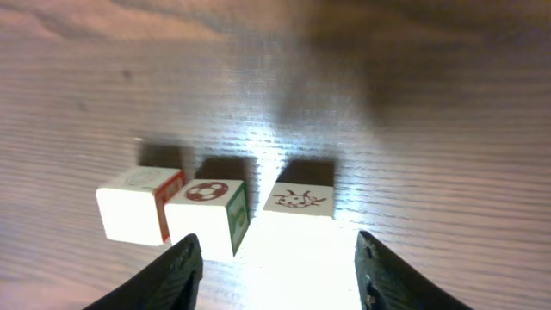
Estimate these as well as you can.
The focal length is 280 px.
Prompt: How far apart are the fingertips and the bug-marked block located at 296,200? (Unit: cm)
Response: 4cm

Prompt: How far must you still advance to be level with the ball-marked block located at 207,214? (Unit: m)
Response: 0.04m

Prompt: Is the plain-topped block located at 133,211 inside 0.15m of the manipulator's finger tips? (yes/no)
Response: yes

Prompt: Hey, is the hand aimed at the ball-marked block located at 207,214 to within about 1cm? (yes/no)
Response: no

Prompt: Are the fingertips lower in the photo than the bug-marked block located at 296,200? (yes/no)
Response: yes

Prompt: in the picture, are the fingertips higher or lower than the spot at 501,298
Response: higher

